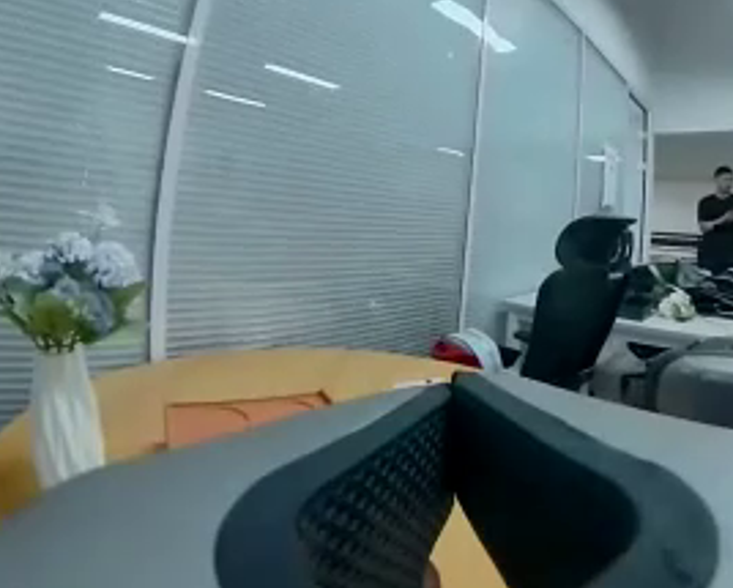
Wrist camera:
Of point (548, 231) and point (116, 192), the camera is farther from point (548, 231).
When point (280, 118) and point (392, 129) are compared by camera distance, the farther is point (392, 129).
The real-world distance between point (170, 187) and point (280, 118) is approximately 33.5 cm.
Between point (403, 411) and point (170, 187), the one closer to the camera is point (403, 411).
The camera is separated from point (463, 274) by 168.2 cm.
